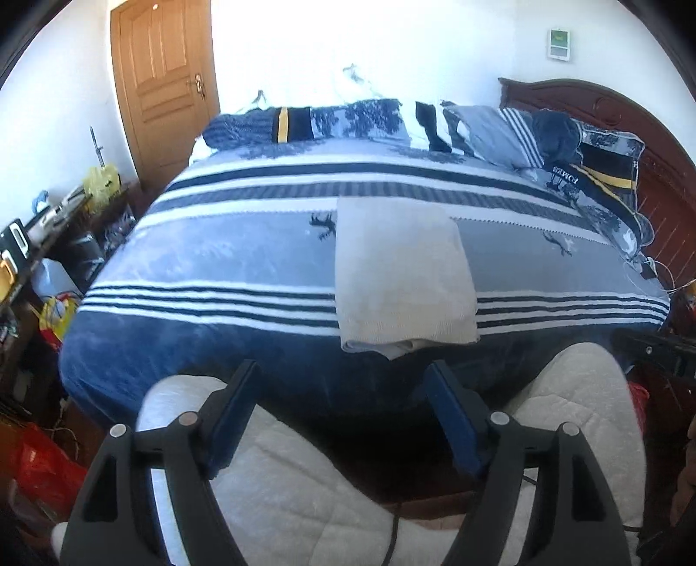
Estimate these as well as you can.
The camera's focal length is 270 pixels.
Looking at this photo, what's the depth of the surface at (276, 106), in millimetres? About 1003 mm
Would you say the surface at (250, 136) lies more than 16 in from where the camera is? Yes
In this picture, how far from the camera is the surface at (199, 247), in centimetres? About 52.9 cm
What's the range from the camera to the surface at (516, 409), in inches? About 12.5 in
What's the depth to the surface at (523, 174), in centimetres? About 89.4 cm
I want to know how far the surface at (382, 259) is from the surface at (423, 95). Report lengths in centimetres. About 200.7 cm
